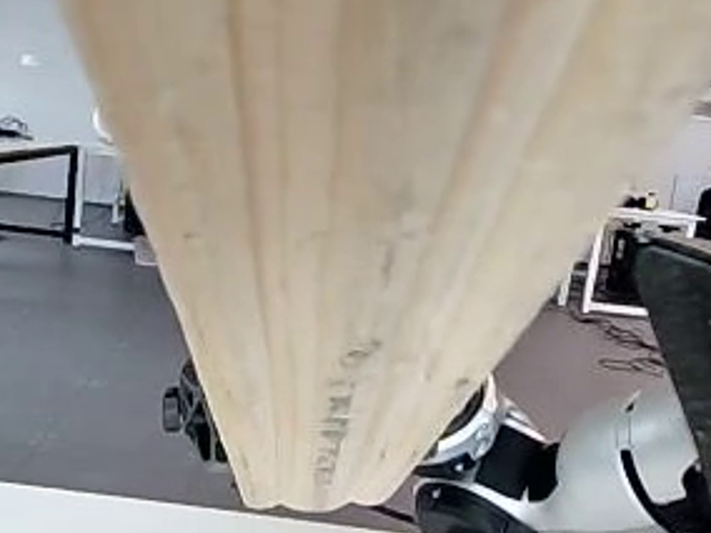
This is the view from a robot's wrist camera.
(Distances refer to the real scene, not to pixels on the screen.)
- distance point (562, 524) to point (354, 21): 43 centimetres.
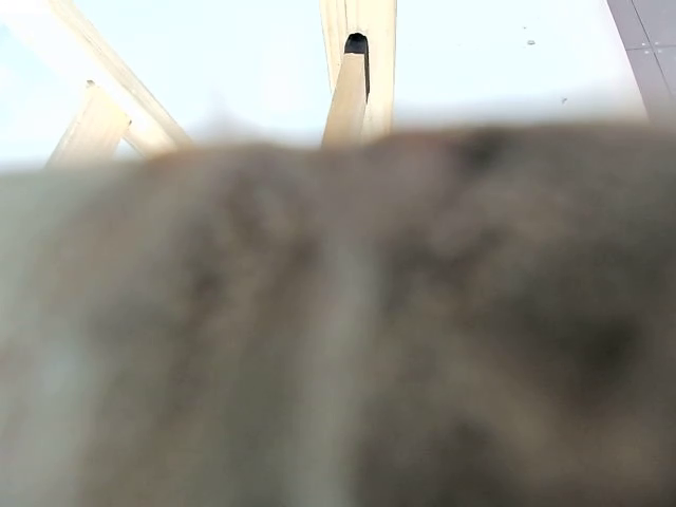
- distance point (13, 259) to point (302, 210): 6 centimetres.
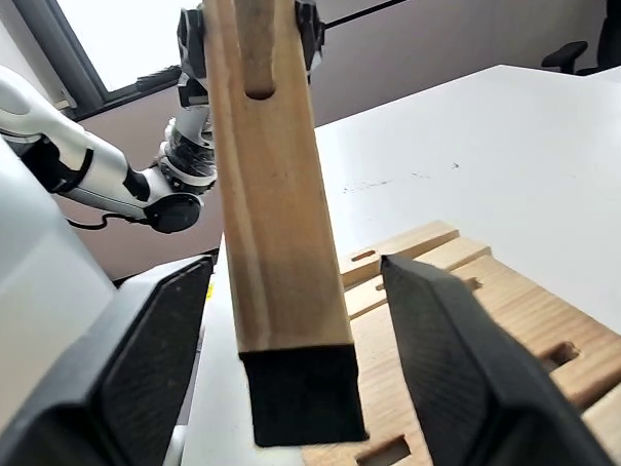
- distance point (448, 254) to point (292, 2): 28 centimetres.
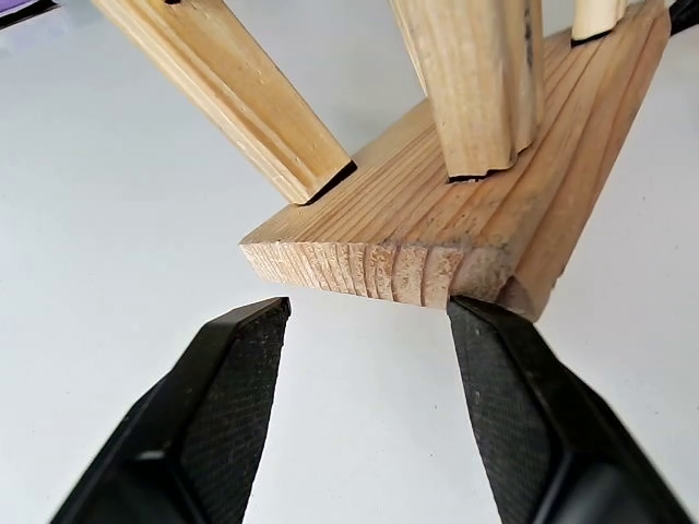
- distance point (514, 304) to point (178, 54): 16 centimetres.
